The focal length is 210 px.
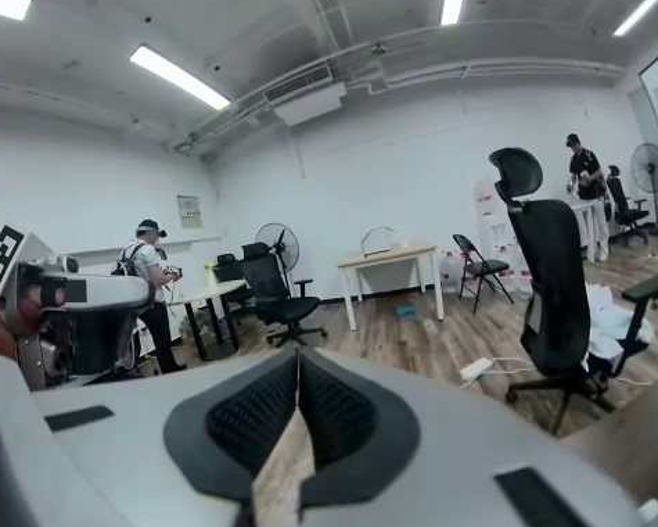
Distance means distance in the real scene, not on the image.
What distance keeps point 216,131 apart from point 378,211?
2717mm

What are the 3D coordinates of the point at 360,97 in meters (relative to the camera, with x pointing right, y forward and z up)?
(0.555, 2.643, 2.489)

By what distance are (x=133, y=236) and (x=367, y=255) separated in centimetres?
289.4

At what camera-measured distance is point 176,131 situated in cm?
217.8

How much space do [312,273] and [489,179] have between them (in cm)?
281.0

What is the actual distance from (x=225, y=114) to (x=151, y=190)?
158.9 cm

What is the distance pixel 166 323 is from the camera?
1.447 m

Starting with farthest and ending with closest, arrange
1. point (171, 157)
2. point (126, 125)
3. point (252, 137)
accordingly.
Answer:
point (252, 137) → point (171, 157) → point (126, 125)

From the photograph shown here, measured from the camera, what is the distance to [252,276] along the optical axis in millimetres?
2048

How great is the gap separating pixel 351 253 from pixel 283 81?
2.467 metres

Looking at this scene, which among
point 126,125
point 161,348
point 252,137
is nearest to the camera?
point 161,348

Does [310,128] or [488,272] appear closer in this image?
[488,272]

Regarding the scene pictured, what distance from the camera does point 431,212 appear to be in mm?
2696

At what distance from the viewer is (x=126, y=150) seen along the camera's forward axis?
1792 mm

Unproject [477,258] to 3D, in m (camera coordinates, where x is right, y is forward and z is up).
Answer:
(1.887, 2.428, 0.037)

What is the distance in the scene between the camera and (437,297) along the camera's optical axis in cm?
200.3

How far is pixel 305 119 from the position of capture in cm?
271.7

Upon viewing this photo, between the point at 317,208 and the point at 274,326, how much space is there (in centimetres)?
181.1

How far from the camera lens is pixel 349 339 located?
205.8 centimetres

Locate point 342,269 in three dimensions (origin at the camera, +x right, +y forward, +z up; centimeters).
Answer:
(14.3, 214.3, -6.5)

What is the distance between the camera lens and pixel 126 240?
1.857 m

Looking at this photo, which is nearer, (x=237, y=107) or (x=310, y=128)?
(x=237, y=107)
